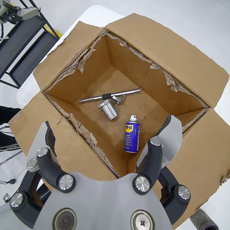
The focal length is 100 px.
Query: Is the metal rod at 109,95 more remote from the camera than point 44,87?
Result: Yes
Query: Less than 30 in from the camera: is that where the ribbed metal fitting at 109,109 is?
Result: Yes
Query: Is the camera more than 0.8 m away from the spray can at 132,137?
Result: No
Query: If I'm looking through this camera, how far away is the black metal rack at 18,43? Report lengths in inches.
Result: 33.3
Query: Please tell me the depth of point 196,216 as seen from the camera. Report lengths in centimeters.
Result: 31.6
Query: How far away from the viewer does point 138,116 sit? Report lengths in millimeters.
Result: 375
